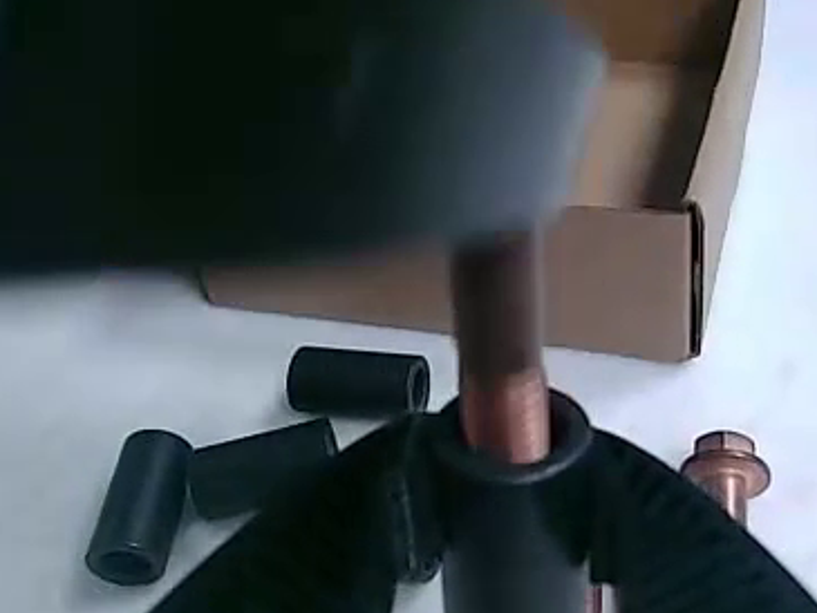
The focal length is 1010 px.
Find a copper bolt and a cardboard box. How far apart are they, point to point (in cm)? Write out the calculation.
Copper bolt: at (726, 468), depth ≈ 23.8 cm
Cardboard box: at (672, 5), depth ≈ 36.6 cm
Difference in the image plane ≈ 14.7 cm
Depth difference = 36.6 - 23.8 = 12.8 cm
Distance = √(difference in the image plane² + depth difference²) = √(14.7² + 12.8²) = 19.5 cm
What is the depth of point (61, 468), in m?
0.275
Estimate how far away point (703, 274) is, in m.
0.266
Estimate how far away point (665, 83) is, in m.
0.382
